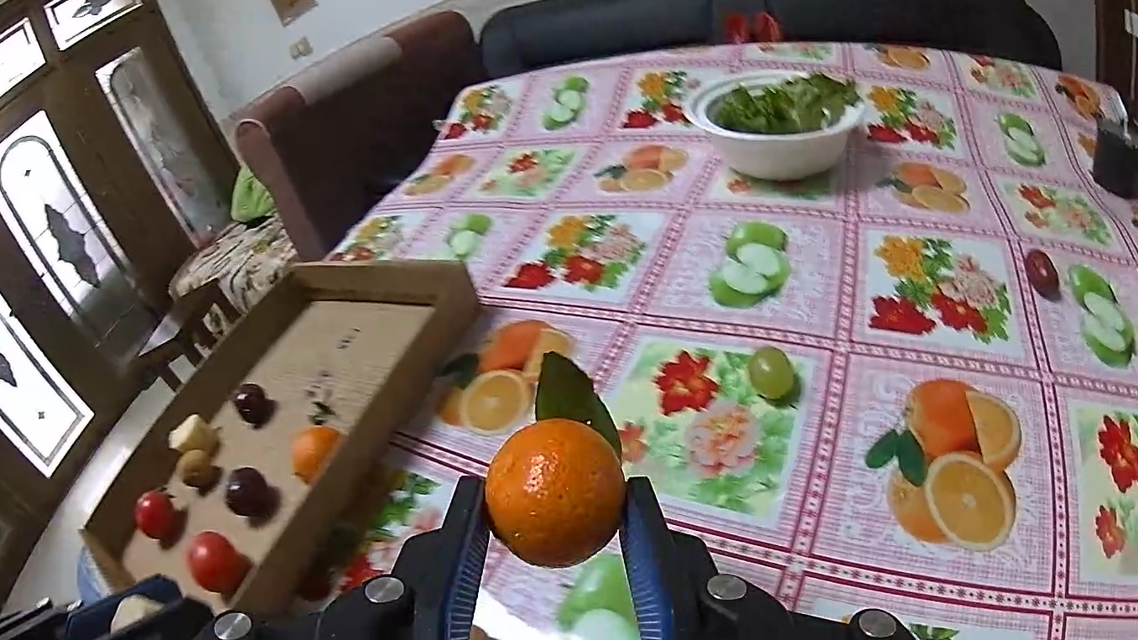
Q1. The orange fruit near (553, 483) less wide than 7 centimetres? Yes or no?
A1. yes

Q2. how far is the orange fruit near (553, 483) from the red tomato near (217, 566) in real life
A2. They're about 223 millimetres apart.

